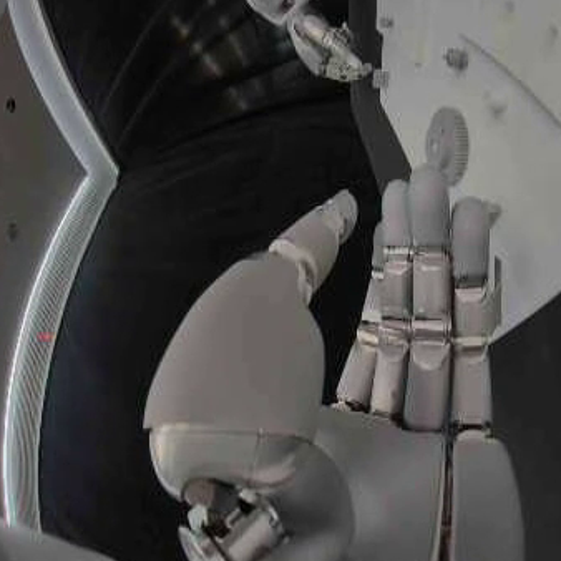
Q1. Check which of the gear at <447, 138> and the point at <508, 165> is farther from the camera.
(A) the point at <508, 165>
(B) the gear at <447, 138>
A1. (B)

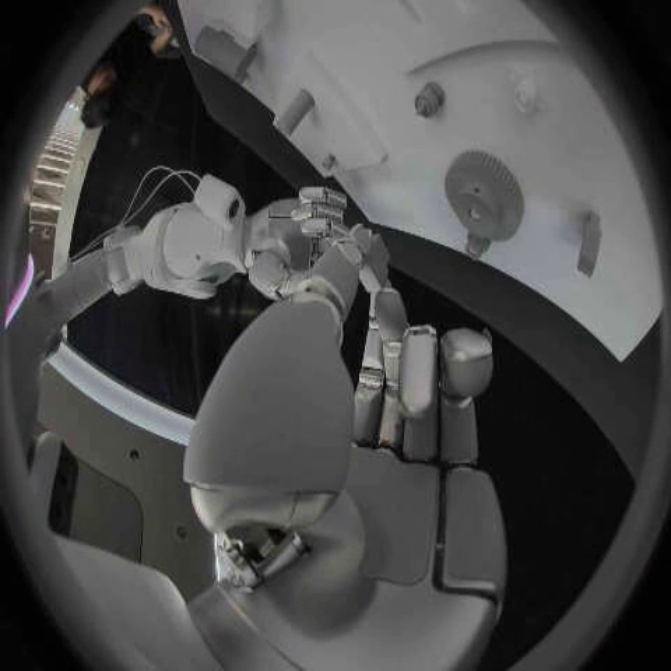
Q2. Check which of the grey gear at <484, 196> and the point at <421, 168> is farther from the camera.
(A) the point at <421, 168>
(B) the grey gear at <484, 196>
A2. (A)

